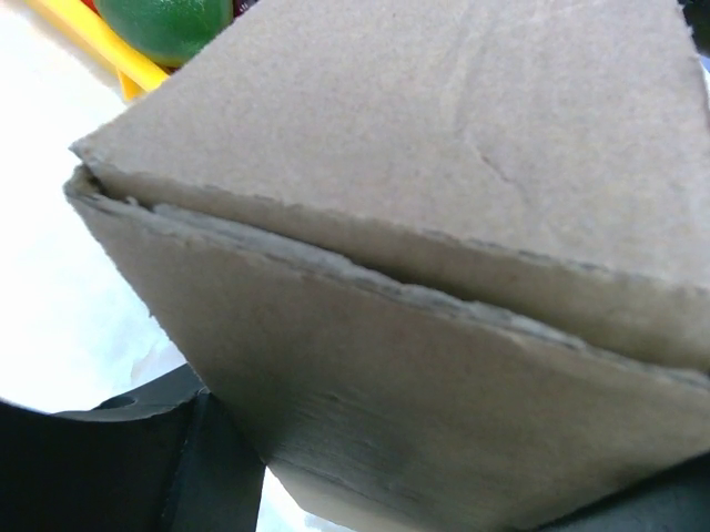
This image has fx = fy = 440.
Find: distance between gripper tips and the box @ (x=413, y=226). (in centimeters) Round it. Answer in JSON.
Answer:
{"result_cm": 11}
Left or right of the gripper: the yellow fruit tray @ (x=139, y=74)? Answer in JSON.
Answer:
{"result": "left"}
If the gripper moves 30 cm in the direction it points, is it still short of the yellow fruit tray, or not? Answer in JSON.
Answer:
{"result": false}
